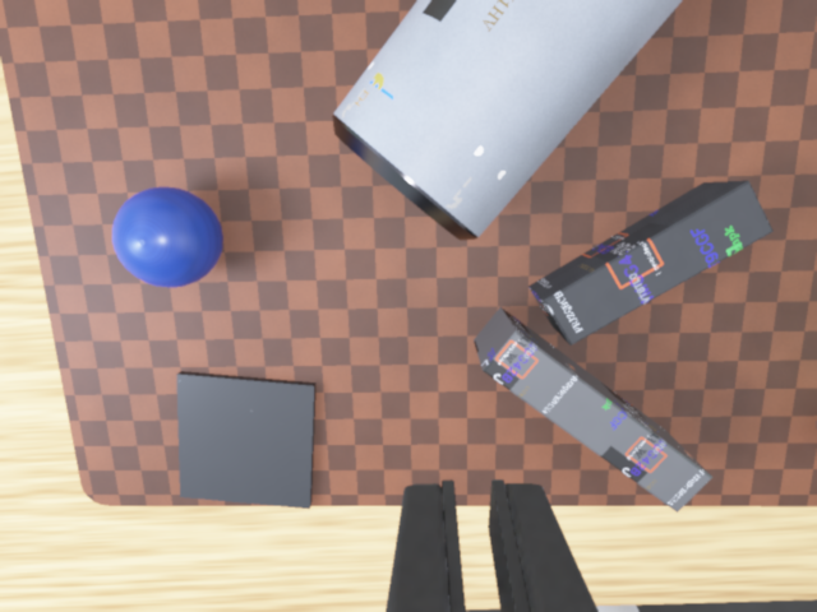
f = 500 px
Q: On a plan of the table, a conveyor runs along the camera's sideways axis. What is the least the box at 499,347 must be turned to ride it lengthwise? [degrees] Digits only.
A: 37
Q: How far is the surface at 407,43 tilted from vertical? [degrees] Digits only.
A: 44
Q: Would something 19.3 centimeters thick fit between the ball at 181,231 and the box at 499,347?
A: No.
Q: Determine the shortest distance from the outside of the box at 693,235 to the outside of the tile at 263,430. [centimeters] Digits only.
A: 10.6
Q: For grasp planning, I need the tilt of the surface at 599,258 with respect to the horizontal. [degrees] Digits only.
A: 90
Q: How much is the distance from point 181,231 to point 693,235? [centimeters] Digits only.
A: 18.7
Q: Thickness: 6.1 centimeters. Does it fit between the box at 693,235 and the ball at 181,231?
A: Yes.
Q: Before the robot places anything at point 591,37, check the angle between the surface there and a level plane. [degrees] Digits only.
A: 32
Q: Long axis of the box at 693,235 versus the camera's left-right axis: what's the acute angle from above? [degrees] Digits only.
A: 32
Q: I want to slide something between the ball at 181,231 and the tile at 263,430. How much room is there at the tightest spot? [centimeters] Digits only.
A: 4.7
